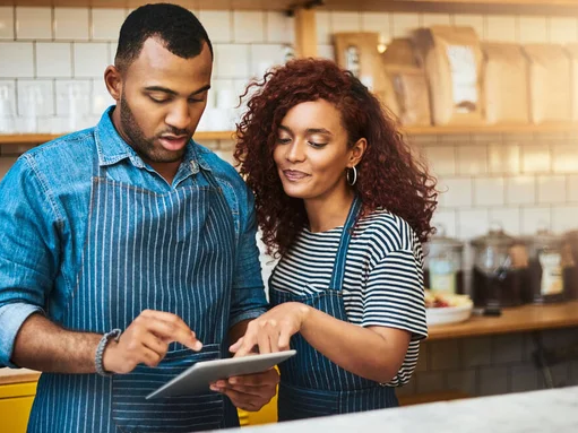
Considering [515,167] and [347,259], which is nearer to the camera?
[347,259]

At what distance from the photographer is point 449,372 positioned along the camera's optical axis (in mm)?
3902

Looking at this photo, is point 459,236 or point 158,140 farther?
point 459,236

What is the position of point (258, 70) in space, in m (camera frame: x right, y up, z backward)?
(-0.12, 0.58, -3.37)

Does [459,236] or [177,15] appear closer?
[177,15]

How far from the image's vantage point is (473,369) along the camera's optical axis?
394 centimetres

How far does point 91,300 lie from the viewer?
165cm

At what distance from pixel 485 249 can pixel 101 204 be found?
93.7 inches

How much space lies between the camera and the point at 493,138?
13.0 feet

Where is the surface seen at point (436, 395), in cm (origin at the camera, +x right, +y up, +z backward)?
(64, -78, -370)

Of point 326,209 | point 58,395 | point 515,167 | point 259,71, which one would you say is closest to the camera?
point 58,395

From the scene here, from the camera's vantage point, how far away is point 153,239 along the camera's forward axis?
172cm

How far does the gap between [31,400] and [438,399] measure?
1.72 m

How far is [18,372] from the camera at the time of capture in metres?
2.79

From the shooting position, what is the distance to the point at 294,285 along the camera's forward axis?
198 centimetres

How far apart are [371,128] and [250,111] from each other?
304mm

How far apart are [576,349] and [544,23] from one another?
171 cm

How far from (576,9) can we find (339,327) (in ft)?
9.24

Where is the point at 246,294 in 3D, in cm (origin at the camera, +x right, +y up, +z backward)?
(-10, -18, -194)

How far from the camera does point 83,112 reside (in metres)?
3.12

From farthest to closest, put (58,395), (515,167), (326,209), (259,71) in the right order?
(515,167) > (259,71) > (326,209) > (58,395)

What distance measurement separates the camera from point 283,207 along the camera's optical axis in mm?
2070

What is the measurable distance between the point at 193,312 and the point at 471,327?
1784mm
